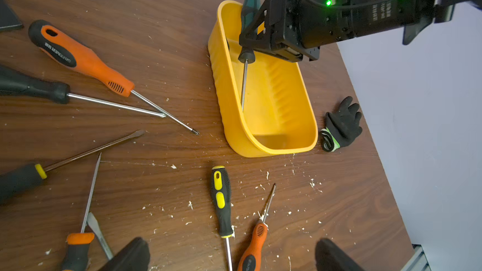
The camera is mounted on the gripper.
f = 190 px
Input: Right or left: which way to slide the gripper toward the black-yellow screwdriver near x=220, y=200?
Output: Left, as far as I can tell.
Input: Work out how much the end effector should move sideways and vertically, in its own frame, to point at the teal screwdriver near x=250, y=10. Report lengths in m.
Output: The gripper should go 0.033 metres right and 0.120 metres up.
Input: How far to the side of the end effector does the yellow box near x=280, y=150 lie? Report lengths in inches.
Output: 2.8 inches right.
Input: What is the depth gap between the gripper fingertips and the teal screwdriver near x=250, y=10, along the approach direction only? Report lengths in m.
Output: Roughly 0.284 metres ahead of the tips.
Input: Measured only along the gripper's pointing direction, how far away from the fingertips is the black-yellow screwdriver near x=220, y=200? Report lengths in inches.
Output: The black-yellow screwdriver near x=220, y=200 is 4.5 inches ahead.
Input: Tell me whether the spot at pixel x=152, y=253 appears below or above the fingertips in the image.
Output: In the image, the spot at pixel x=152, y=253 is below the fingertips.
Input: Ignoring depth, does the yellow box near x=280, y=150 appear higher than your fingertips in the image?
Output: Yes.
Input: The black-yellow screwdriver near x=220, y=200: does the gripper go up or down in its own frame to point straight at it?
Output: Move down.
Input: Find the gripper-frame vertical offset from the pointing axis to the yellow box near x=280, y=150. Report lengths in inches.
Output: The up/down offset of the yellow box near x=280, y=150 from the tool axis, in the end effector's frame, is 1.8 inches down.
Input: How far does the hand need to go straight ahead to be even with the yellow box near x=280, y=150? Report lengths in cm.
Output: Approximately 15.9 centimetres.
